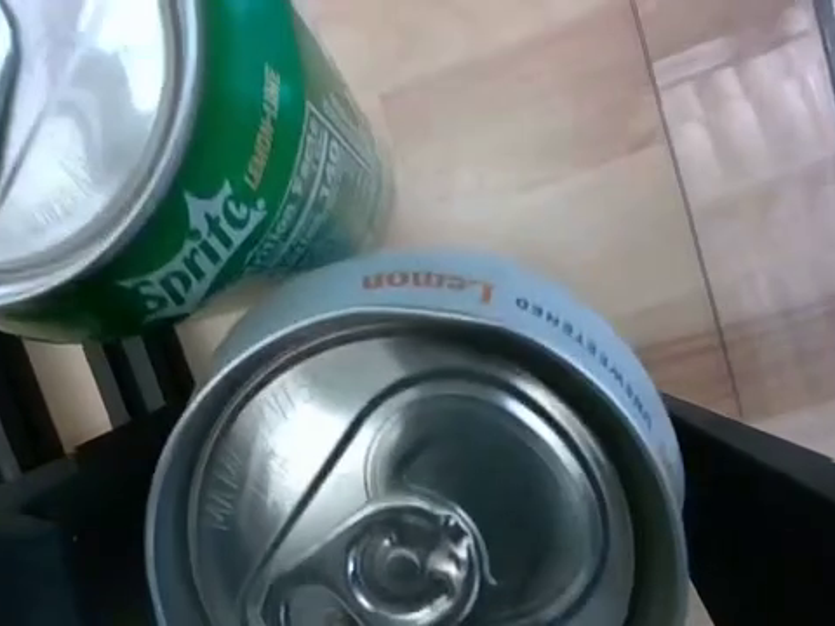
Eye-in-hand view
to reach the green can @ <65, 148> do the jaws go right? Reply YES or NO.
NO
